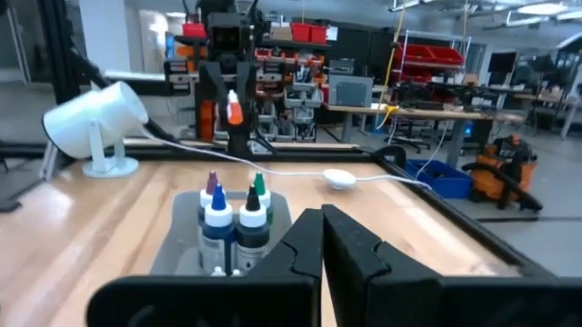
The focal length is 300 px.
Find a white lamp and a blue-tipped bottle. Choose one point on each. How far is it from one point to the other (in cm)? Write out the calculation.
White lamp: at (87, 123), depth ≈ 54.0 cm
Blue-tipped bottle: at (219, 244), depth ≈ 29.5 cm
Difference in the image plane ≈ 34.2 cm
Depth difference = 54.0 - 29.5 = 24.5 cm
Distance = sqrt(difference in the image plane^2 + depth difference^2) = sqrt(34.2^2 + 24.5^2) = 42.1 cm
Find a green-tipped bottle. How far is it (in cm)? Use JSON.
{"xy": [264, 192], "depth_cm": 32.3}
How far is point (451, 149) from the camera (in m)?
2.848
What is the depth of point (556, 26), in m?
4.583
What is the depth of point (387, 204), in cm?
55.8
